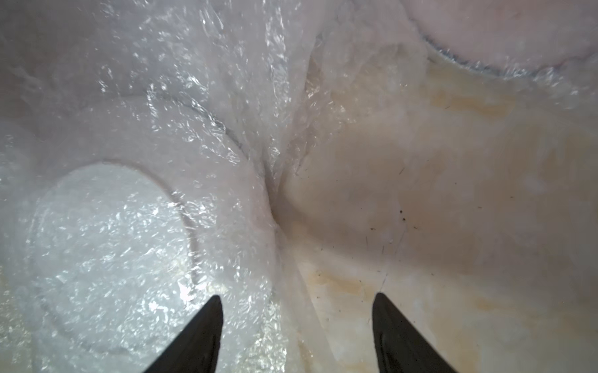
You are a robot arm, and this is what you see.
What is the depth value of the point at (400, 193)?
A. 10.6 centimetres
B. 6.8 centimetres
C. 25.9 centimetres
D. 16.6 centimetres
D. 16.6 centimetres
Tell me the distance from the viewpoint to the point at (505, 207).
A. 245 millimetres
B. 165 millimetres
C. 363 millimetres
B. 165 millimetres
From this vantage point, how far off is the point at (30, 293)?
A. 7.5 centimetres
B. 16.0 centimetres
B. 16.0 centimetres
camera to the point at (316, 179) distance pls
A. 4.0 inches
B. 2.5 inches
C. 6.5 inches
C. 6.5 inches
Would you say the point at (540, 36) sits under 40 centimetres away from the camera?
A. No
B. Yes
B. Yes
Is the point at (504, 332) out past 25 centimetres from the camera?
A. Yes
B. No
B. No
